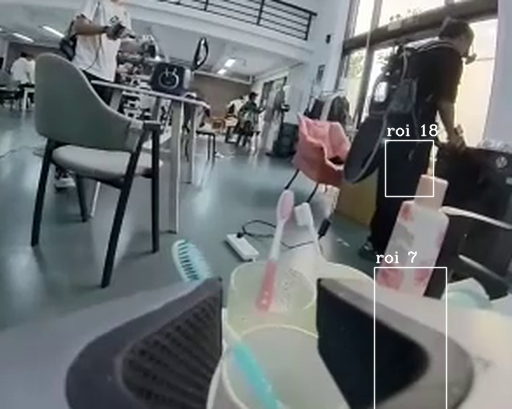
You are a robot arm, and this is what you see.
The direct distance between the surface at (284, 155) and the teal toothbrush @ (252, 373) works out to 5.51 metres.
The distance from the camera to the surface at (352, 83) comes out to 4.53 metres.
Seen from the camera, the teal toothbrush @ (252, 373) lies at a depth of 0.16 metres.
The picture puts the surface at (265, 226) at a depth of 1.89 metres.
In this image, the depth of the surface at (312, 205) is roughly 2.59 metres.
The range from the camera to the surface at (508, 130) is 1.75 metres.
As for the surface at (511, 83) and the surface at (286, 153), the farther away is the surface at (286, 153).
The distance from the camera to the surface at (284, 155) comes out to 5.51 metres.
